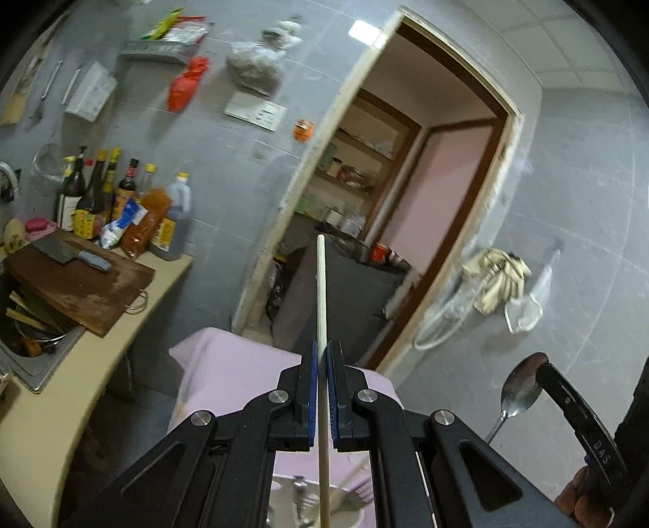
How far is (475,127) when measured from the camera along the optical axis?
3.844 ft

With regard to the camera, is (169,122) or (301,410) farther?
(169,122)

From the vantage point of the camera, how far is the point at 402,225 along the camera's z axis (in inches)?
68.93

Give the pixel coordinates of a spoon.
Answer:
[521, 385]

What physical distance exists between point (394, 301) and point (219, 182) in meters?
1.094

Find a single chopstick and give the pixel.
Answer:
(321, 292)

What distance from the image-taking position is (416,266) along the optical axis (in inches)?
56.40

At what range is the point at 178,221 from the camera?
1.995 ft

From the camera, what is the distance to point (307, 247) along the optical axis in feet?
5.740

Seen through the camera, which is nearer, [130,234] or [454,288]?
[130,234]

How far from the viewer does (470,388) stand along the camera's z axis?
783 millimetres

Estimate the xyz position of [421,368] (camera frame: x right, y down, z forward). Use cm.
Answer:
(47.9, 40.8, 107.5)

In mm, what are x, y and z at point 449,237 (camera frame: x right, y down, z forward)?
(578, -205, 1006)

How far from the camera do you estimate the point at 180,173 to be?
586mm

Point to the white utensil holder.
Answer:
(349,512)

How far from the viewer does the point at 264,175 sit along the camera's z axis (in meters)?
0.693

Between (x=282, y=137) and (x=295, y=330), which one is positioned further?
(x=295, y=330)

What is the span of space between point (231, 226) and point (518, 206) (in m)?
1.155

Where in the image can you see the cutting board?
(81, 285)

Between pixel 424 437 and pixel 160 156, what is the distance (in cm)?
86.8

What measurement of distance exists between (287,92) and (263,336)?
1585mm
